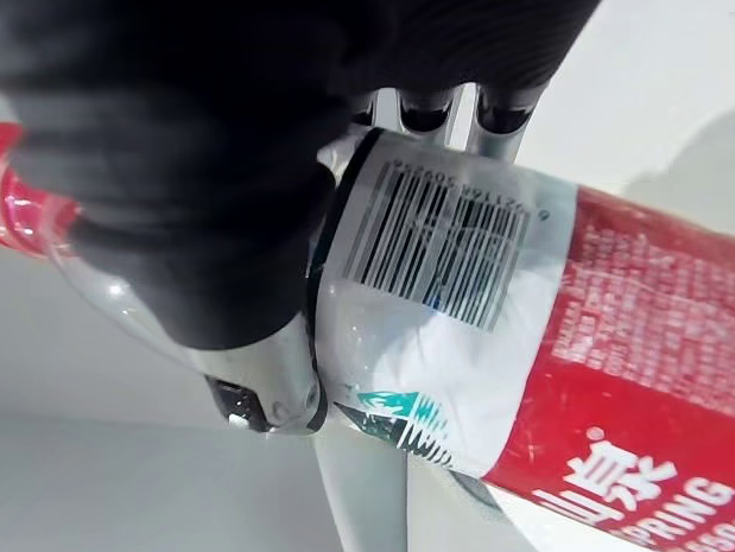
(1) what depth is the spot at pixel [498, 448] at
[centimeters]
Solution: 7.8 cm.
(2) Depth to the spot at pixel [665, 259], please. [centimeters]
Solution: 7.7 cm.
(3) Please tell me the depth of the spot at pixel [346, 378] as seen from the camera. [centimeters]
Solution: 8.0 cm.
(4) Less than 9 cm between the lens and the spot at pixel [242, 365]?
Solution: Yes.
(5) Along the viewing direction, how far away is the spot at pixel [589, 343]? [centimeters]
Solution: 7.2 cm.
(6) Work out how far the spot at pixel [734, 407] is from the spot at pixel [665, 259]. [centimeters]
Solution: 3.1 cm.
